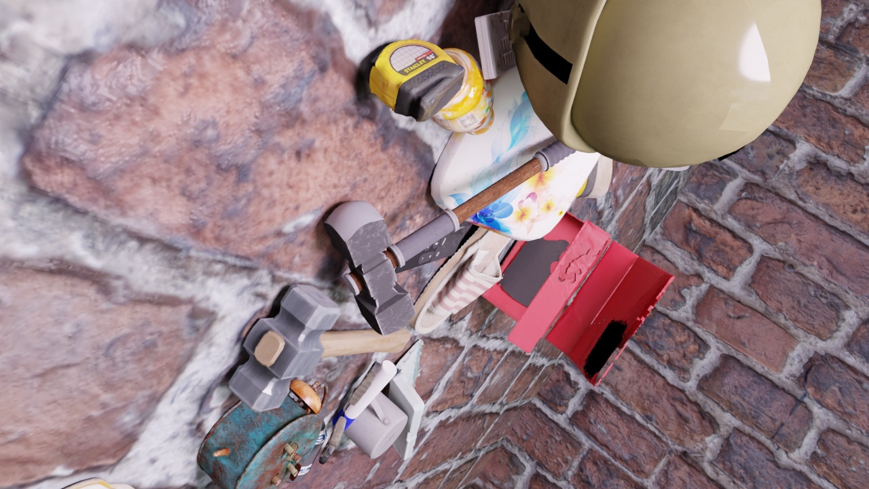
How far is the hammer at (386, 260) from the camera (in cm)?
64.3
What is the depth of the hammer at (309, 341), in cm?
70.9
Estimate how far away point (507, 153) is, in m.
0.696
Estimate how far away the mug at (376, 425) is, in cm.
90.2
